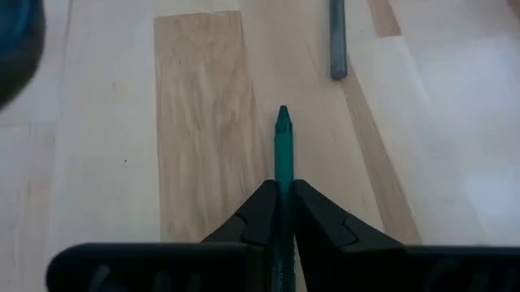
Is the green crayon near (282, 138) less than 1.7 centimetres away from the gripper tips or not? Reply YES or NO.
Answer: NO
